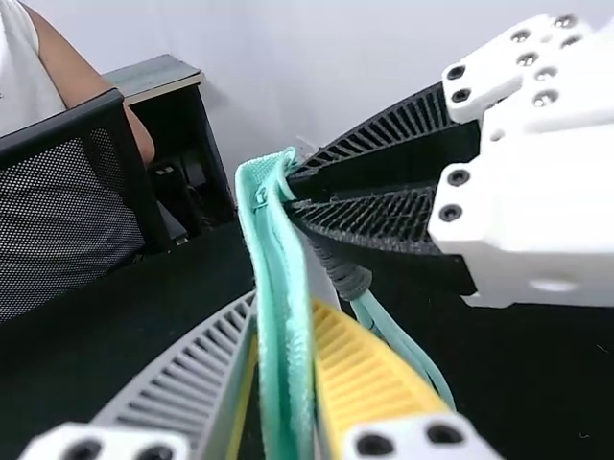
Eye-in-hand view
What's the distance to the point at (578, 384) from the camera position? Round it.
29 centimeters
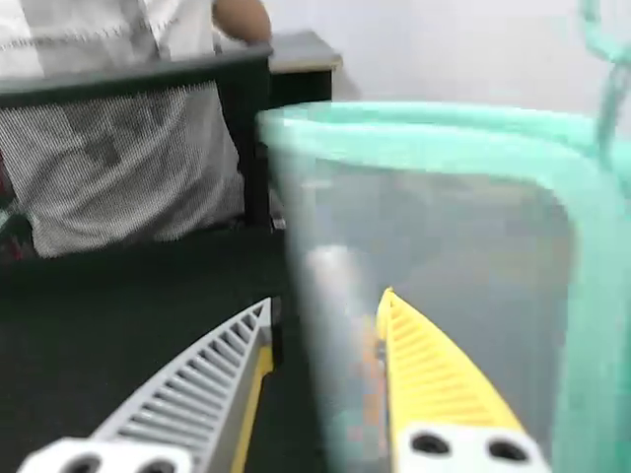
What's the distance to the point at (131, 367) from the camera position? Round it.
44 centimeters
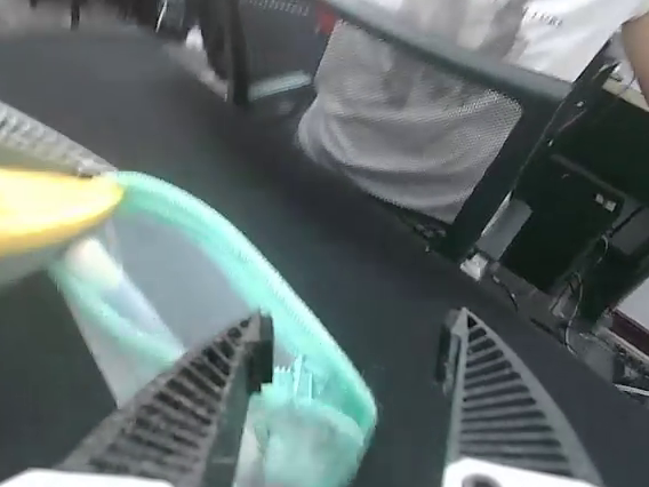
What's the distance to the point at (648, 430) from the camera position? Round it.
42 centimeters
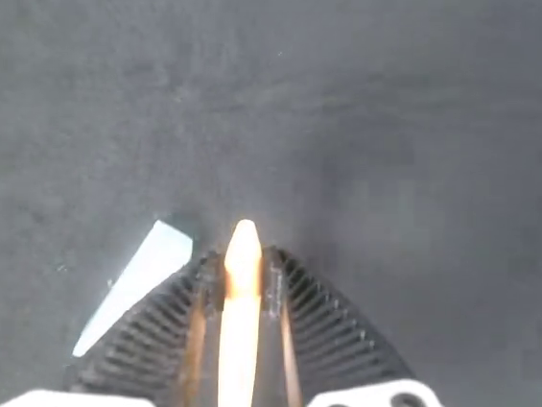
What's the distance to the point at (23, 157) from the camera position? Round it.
15 centimeters
